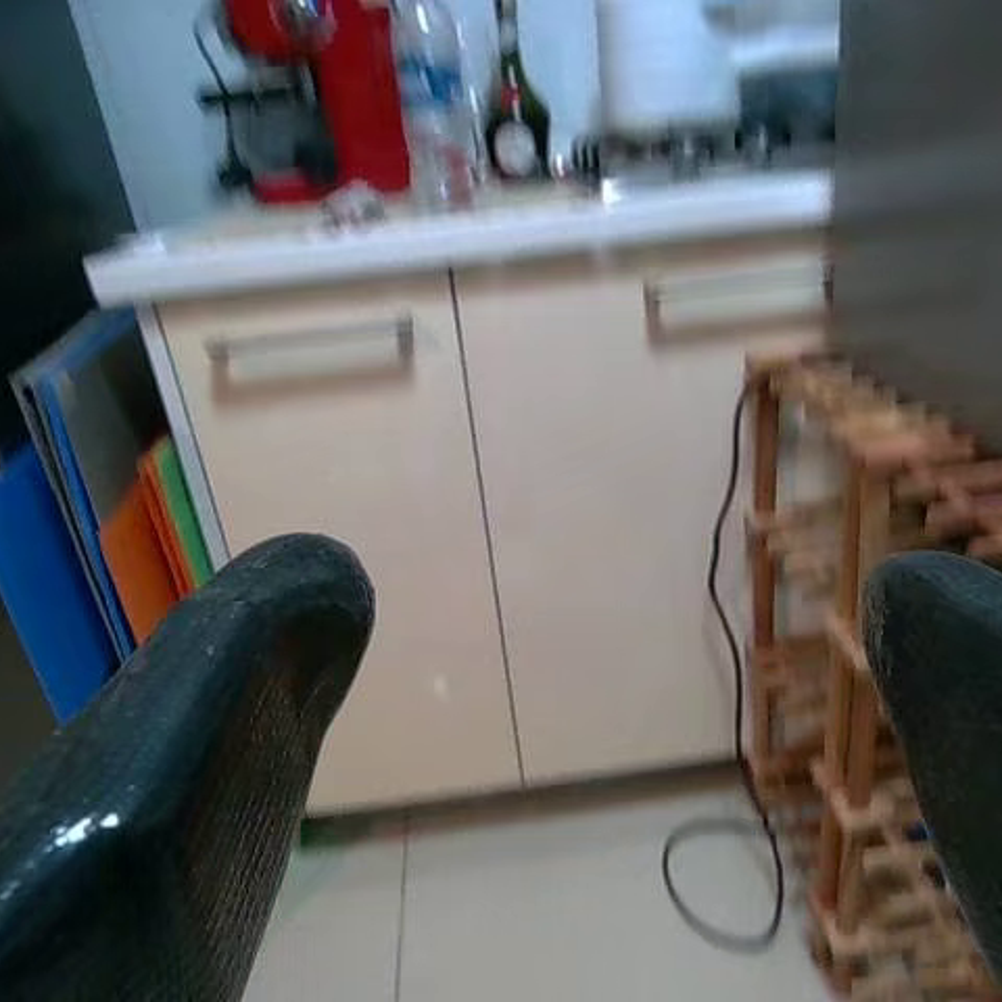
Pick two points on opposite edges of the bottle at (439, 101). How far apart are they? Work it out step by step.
True size ≈ 6.2 cm
Edge pixels: (401, 107), (465, 98)
Size in pixels = √((465 - 401)² + (107 - 98)²) = 65 px
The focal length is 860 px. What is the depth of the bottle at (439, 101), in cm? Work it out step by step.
Depth = focal length · true size / size in pixels = 860 · 6.2 / 65 = 82.0 cm
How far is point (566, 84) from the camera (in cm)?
121.9
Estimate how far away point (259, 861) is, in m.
0.07
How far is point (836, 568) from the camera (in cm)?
78.9
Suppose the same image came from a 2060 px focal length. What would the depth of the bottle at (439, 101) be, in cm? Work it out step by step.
Depth = focal length · true size / size in pixels = 2060 · 6.2 / 65 = 196.5 cm
